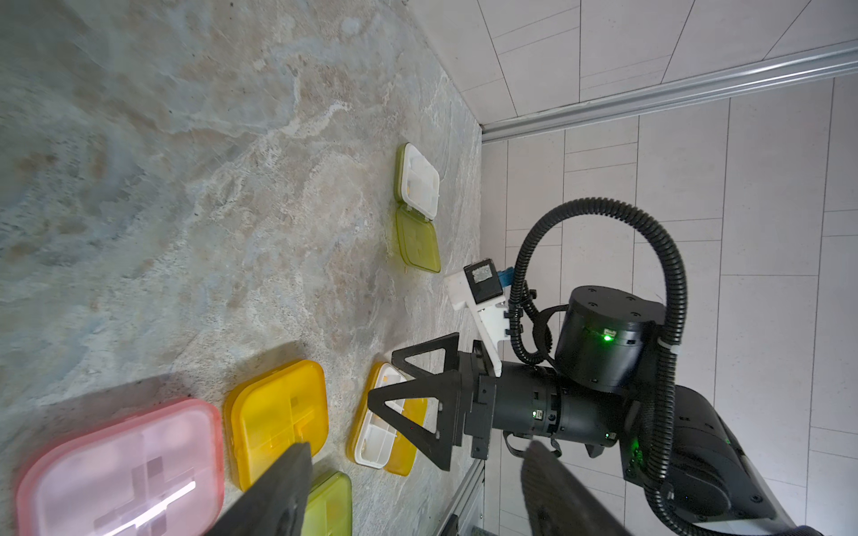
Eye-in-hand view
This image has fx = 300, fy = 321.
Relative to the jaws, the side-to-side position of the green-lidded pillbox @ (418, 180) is 0.1 inches right.
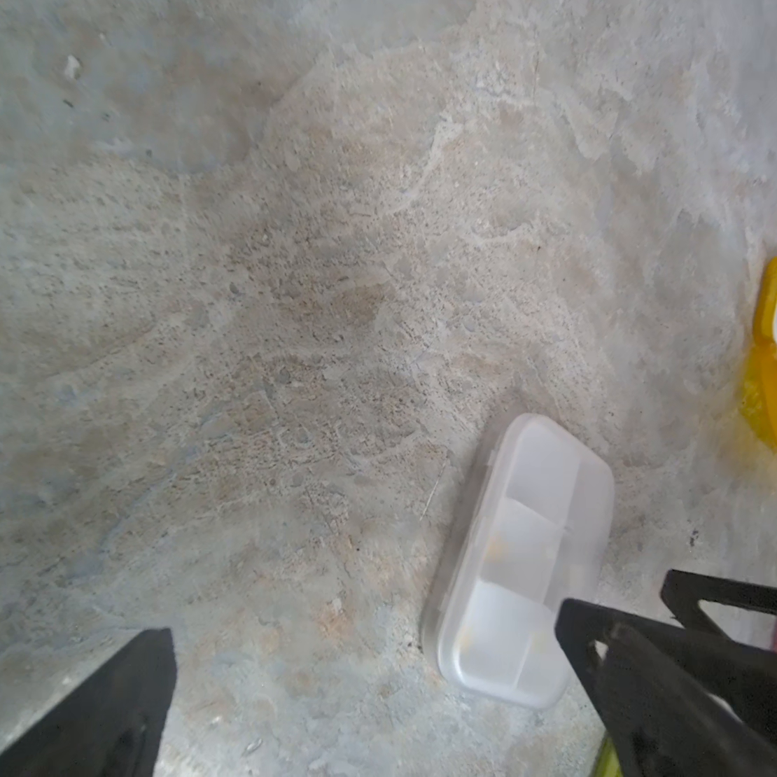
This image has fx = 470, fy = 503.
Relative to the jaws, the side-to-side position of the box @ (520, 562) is 2.1 inches right.
